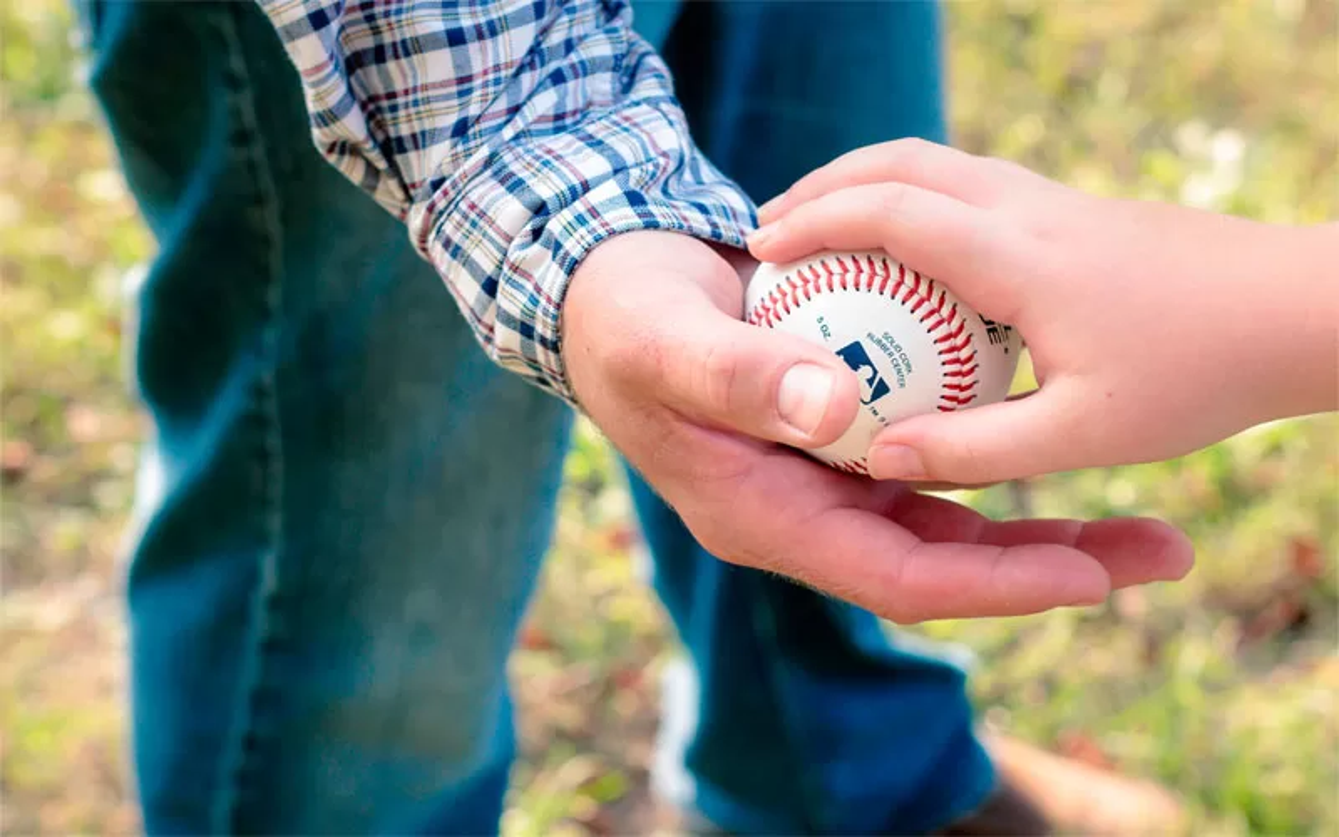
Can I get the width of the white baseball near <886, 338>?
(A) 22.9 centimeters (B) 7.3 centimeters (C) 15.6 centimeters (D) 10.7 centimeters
(B) 7.3 centimeters
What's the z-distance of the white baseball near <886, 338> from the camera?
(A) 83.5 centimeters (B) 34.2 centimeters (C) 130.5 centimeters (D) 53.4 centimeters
(D) 53.4 centimeters
